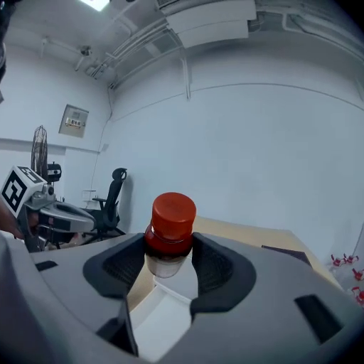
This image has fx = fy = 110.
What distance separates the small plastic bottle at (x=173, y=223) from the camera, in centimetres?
The small plastic bottle at (x=173, y=223) sits about 6.3 cm away.
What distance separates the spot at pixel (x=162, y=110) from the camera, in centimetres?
The spot at pixel (x=162, y=110) sits about 121.4 cm away.
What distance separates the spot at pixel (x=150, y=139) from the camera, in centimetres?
The spot at pixel (x=150, y=139) sits about 129.4 cm away.
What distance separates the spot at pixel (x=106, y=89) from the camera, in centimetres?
The spot at pixel (x=106, y=89) sits about 149.0 cm away.
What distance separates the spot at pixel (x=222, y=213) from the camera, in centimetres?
The spot at pixel (x=222, y=213) sits about 94.1 cm away.
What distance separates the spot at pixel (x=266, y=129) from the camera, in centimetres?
The spot at pixel (x=266, y=129) sits about 76.8 cm away.
